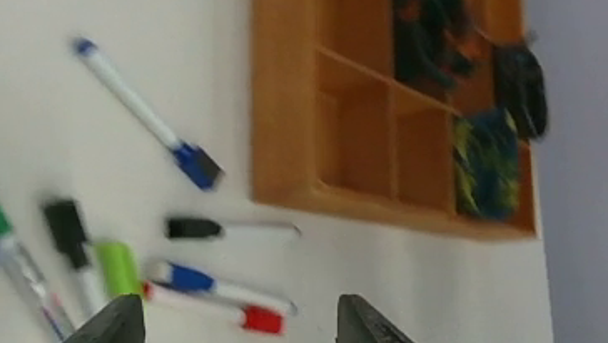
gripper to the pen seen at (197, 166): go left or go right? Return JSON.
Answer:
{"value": "left"}
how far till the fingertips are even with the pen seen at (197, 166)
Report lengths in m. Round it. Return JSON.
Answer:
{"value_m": 0.17}
